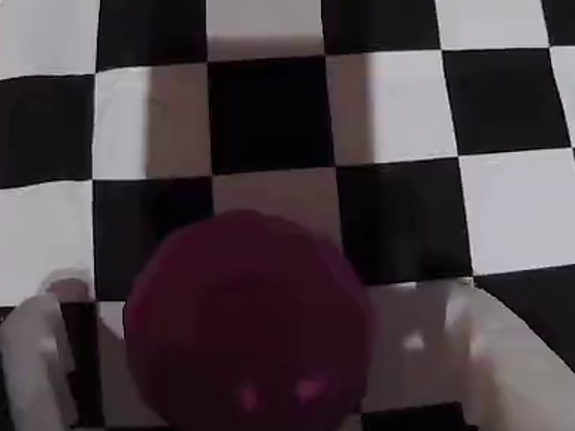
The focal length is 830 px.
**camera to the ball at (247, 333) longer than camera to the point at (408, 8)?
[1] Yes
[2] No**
[2]

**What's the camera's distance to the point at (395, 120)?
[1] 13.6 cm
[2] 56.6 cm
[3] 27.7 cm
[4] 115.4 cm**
[1]

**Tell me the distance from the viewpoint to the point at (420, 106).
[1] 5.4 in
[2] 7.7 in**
[1]

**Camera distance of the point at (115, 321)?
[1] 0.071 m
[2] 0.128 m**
[2]

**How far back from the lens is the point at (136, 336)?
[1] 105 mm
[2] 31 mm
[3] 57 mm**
[1]

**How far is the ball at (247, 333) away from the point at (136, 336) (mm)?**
16 mm

